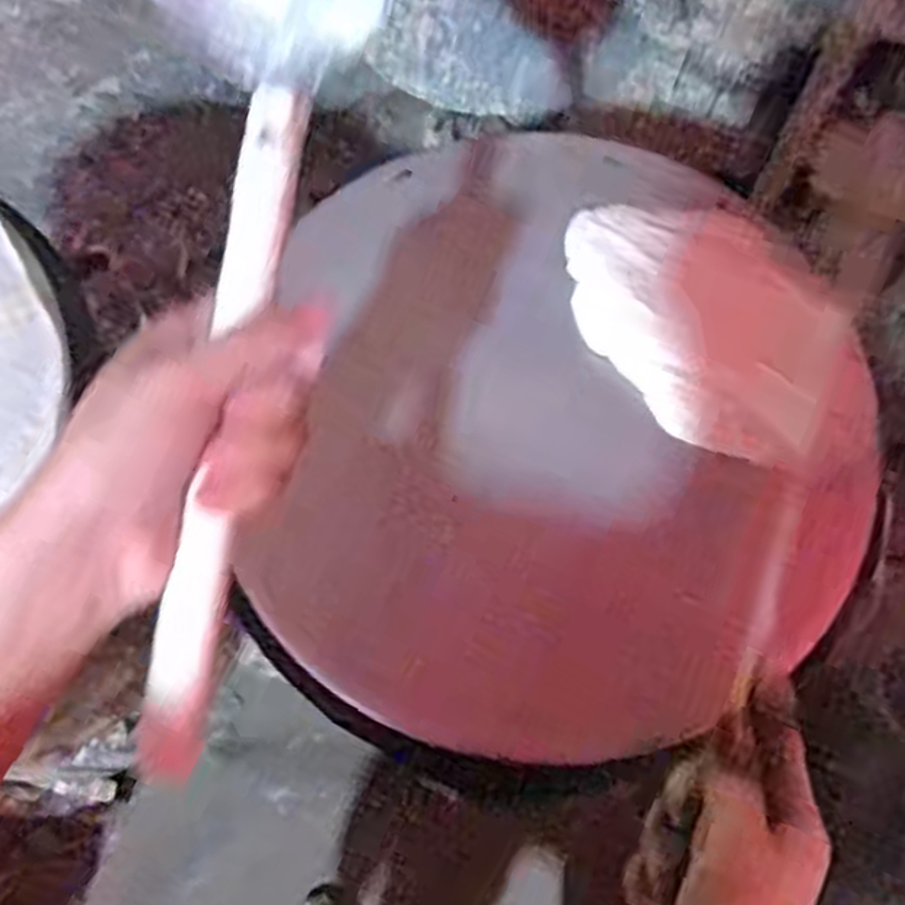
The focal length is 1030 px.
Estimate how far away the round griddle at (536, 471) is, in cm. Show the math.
Edges: (244, 528), (873, 528)
Physical size ≈ 35.3 cm
Apparent size = 873 − 244 = 629 px
Distance = focal length × physical size / apparent size = 1030 × 35.3 / 629 = 57.8 cm
